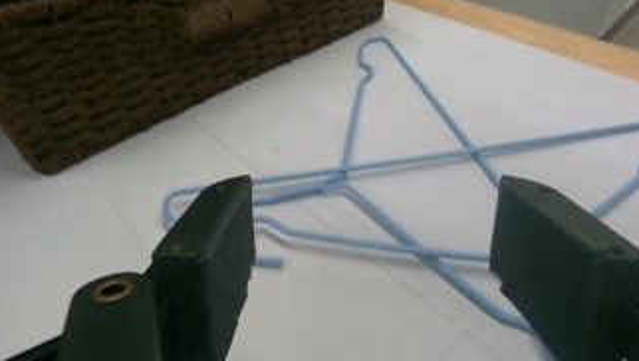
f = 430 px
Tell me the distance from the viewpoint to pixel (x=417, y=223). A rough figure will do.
Approximately 0.27 meters.
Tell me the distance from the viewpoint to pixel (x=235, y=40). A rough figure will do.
Approximately 0.38 meters.
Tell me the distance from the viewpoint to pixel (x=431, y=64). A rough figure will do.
Approximately 0.41 meters.
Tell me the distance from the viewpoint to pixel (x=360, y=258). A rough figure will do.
Approximately 0.26 meters.
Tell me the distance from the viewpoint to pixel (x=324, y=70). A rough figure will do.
Approximately 0.41 meters.
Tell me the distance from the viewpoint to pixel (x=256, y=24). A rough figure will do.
Approximately 0.39 meters.
